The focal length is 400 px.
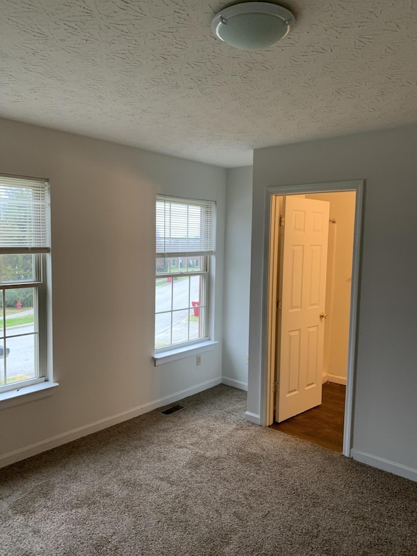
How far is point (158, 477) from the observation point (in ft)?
8.92

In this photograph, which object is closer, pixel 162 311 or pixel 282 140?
pixel 282 140

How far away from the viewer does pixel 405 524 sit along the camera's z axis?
231cm

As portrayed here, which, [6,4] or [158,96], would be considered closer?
[6,4]

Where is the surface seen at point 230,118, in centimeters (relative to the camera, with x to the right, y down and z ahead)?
(14, -103, 256)

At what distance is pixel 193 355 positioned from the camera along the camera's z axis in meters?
4.23

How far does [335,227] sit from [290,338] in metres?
1.68

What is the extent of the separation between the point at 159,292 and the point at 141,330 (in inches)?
17.4

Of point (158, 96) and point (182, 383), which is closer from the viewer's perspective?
point (158, 96)

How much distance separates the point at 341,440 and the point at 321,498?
2.89 ft

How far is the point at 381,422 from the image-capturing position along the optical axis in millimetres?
2855

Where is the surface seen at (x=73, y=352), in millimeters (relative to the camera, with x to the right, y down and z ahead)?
(-1080, 596, 3189)

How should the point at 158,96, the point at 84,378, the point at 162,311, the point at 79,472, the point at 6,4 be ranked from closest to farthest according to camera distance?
the point at 6,4, the point at 158,96, the point at 79,472, the point at 84,378, the point at 162,311

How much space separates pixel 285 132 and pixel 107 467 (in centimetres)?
272

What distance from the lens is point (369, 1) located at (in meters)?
1.28

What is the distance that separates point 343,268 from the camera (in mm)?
4617

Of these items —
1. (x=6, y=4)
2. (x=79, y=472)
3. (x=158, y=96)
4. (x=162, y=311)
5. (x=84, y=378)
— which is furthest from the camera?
(x=162, y=311)

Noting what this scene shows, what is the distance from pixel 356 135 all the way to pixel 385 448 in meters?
2.27

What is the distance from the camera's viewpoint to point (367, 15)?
1.35m

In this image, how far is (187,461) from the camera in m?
2.94

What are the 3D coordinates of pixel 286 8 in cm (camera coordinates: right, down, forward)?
(26, -90, 133)

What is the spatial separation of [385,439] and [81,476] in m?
2.15

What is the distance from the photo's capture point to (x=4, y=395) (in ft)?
9.28
